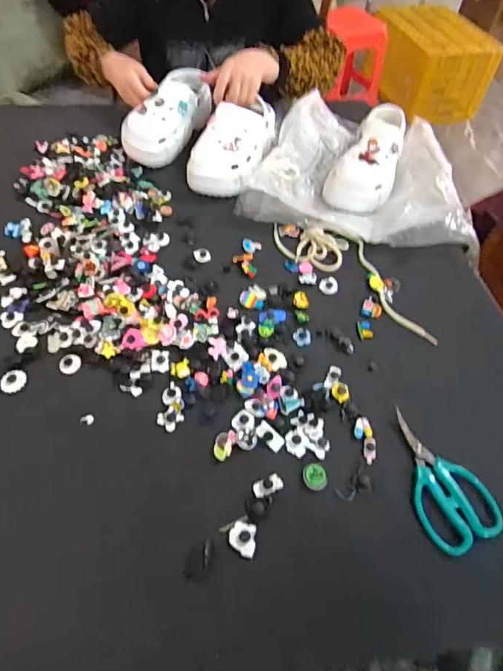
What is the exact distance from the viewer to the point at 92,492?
52.8 cm

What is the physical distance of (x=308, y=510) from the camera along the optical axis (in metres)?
0.511

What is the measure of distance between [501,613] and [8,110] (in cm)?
138.0

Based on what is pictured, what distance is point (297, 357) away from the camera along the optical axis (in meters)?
0.606

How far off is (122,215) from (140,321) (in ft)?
0.758

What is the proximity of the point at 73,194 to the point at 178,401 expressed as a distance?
43.3cm

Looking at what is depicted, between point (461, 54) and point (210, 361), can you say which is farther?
point (461, 54)

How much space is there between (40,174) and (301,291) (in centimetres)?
51.7

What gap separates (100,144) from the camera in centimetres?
84.5

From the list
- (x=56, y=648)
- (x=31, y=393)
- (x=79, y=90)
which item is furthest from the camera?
(x=79, y=90)

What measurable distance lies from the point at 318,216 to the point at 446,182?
20.8 centimetres

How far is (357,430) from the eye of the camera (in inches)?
21.80

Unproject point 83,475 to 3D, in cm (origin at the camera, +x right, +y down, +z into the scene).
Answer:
(-18.9, 15.3, 53.2)

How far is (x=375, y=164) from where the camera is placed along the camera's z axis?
0.731 metres

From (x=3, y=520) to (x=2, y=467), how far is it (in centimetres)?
5.4

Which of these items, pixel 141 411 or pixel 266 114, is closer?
pixel 141 411

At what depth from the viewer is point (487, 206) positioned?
168.9cm

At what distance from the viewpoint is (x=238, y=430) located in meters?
0.543

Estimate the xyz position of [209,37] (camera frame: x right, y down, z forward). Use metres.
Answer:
(-0.096, -0.683, 0.943)

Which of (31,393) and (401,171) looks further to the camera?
(401,171)

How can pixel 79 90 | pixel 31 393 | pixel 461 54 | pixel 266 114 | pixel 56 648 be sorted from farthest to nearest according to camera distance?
pixel 79 90 > pixel 461 54 > pixel 266 114 > pixel 31 393 > pixel 56 648

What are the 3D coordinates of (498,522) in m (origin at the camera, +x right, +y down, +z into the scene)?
(0.260, 0.192, 0.504)

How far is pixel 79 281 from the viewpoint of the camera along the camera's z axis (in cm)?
64.8
